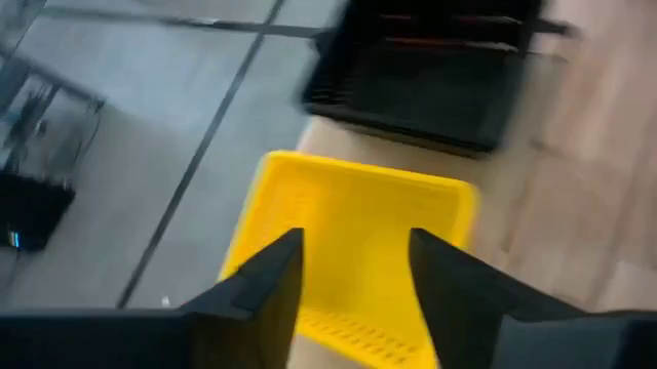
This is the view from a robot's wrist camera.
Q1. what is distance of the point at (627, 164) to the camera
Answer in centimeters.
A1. 33.4

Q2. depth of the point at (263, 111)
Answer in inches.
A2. 69.2

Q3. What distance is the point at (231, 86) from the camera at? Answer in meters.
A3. 1.915

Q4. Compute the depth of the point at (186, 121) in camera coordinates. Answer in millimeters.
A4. 2005

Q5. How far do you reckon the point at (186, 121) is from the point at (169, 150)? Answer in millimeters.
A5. 199

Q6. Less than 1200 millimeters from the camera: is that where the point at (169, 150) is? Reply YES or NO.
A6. NO

